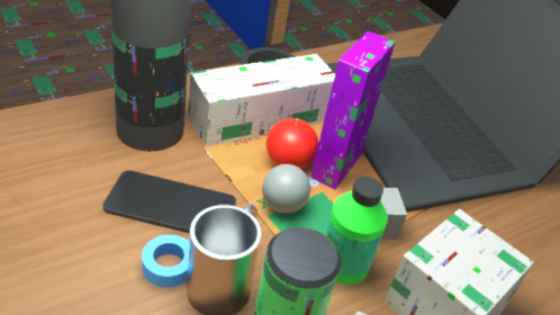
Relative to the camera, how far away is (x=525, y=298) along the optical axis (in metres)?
0.673

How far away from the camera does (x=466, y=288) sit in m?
0.570

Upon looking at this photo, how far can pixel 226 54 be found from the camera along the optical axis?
6.887ft

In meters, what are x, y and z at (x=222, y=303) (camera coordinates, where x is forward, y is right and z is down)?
(0.585, -0.056, 0.141)

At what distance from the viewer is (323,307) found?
0.532 meters

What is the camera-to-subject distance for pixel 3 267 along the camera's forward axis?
61.1 cm

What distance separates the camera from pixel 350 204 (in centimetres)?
59.8

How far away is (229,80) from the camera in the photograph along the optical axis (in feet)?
2.546

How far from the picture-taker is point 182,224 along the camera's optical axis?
0.674 metres

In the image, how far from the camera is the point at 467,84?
928 mm

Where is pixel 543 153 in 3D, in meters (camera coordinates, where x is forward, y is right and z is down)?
(0.805, 0.360, -0.006)
